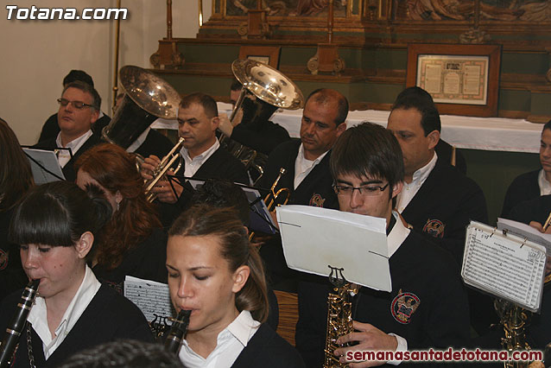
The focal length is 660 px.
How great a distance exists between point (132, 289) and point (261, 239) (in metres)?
1.17

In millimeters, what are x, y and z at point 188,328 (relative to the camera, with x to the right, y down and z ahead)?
(-243, 406, 1838)

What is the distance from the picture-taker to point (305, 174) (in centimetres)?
413

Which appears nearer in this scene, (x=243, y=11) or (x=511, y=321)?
(x=511, y=321)

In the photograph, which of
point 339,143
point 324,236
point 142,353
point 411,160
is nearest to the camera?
point 142,353

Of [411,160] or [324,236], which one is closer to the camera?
[324,236]

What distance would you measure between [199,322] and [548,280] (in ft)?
3.85

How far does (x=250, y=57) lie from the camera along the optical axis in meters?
7.05

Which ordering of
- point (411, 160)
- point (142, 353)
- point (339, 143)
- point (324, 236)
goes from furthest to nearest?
point (411, 160), point (339, 143), point (324, 236), point (142, 353)

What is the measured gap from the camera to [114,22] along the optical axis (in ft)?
27.7

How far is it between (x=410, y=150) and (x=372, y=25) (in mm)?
3727

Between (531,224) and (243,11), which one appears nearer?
(531,224)

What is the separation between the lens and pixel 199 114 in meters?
4.66

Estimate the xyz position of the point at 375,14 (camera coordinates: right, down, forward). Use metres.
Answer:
(1.07, -1.82, 7.02)

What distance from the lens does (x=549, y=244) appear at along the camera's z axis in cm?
201

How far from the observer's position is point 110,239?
2.96 m

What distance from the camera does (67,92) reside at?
504cm

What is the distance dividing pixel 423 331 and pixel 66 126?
11.4 feet

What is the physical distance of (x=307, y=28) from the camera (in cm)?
717

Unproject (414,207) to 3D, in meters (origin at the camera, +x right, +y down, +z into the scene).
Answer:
(0.71, 0.12, 3.35)

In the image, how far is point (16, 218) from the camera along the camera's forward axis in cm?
221

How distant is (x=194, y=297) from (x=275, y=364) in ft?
1.01

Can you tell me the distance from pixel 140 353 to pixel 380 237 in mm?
1236
